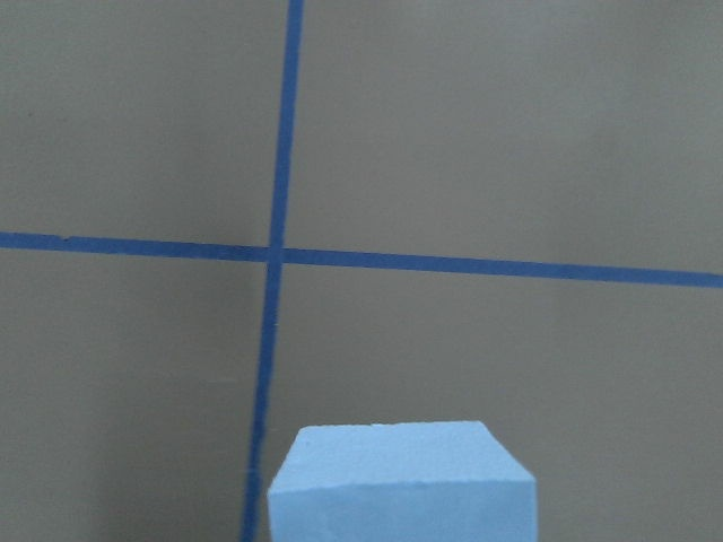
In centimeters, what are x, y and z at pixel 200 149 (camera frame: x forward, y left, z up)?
(34.1, 10.5, 8.0)

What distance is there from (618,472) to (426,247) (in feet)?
0.65

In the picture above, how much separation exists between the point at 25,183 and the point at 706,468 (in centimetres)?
48.5

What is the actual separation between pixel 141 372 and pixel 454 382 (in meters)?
0.20

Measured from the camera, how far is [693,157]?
36.5 centimetres

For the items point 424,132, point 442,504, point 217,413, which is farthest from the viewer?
point 424,132

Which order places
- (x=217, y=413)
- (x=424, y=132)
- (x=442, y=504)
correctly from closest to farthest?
1. (x=442, y=504)
2. (x=217, y=413)
3. (x=424, y=132)

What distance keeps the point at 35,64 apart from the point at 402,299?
282 millimetres

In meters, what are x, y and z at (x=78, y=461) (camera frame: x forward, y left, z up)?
(0.323, 0.175, -0.116)

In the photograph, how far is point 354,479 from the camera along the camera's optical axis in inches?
4.43

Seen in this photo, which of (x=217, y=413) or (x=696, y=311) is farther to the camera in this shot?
(x=696, y=311)

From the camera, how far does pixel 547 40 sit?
363 millimetres

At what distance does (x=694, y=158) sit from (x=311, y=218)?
27.0cm

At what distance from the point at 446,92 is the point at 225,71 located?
0.486 ft

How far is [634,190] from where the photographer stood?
36.0cm

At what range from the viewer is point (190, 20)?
0.35 meters

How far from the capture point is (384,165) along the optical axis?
0.35 m

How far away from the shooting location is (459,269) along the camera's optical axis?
1.144 feet

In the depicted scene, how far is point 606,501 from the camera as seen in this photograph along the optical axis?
346mm

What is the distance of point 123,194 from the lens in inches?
13.20

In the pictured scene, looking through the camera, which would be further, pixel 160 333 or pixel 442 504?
pixel 160 333

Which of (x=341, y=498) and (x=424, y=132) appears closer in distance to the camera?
(x=341, y=498)

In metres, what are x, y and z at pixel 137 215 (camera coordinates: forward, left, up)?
(0.335, 0.143, 0.037)
